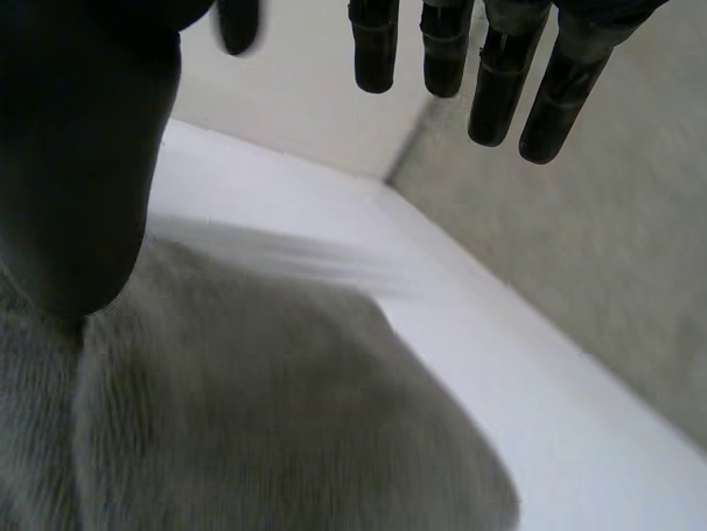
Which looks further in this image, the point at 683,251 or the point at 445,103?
the point at 445,103

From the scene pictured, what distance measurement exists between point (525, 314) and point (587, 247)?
13.4 cm

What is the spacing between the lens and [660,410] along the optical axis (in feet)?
1.94

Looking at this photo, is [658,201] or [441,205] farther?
[441,205]

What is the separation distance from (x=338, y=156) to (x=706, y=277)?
60.5 centimetres

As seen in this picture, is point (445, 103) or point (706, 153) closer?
point (706, 153)

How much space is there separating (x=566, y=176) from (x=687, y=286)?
0.756 ft

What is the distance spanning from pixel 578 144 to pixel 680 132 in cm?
13.4

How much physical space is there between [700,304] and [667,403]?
133 mm

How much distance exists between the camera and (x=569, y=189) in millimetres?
705

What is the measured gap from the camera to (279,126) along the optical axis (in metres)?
0.78

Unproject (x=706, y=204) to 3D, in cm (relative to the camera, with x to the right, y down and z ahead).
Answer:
(44.9, -7.7, 57.7)

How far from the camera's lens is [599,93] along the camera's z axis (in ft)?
2.25

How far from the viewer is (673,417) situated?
22.86 inches

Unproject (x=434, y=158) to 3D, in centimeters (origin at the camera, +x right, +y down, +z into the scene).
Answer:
(16.1, -21.3, 90.8)

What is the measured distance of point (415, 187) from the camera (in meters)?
0.94

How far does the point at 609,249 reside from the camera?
65.5 centimetres

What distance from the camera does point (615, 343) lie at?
0.64m

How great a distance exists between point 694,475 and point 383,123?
2.339 feet

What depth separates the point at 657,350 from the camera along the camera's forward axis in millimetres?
601

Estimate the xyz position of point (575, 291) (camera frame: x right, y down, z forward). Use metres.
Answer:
(0.332, 0.038, 0.685)
